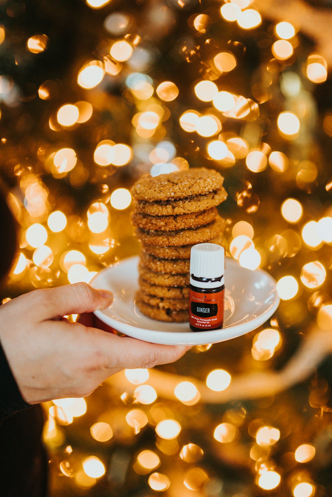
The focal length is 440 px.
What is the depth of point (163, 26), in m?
0.378
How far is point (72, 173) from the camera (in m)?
0.417
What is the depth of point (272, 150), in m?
0.406
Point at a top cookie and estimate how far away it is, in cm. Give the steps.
Location: (177, 184)
Edge pixels: (131, 191), (223, 178)
Size in pixels = √((223 − 131)² + (191 − 178)²) = 93 px
Physical size ≈ 6.3 cm
Depth = focal length × physical size ÷ size in pixels = 440 × 6.3 ÷ 93 = 29.8 cm
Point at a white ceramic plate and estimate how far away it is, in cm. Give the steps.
Location: (237, 315)
Edge pixels: (95, 312), (278, 304)
Size in pixels = √((278 − 95)² + (312 − 304)²) = 183 px
Physical size ≈ 13.4 cm
Depth = focal length × physical size ÷ size in pixels = 440 × 13.4 ÷ 183 = 32.2 cm
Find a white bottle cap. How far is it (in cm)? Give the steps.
Location: (207, 264)
Edge pixels: (206, 287), (207, 243)
Size in pixels = √((207 − 206)² + (287 − 243)²) = 44 px
Physical size ≈ 2.8 cm
Depth = focal length × physical size ÷ size in pixels = 440 × 2.8 ÷ 44 = 28.0 cm
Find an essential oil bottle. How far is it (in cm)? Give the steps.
Location: (206, 287)
Edge pixels: (205, 330), (208, 243)
Size in pixels = √((208 − 205)² + (330 − 243)²) = 87 px
Physical size ≈ 5.5 cm
Depth = focal length × physical size ÷ size in pixels = 440 × 5.5 ÷ 87 = 27.8 cm
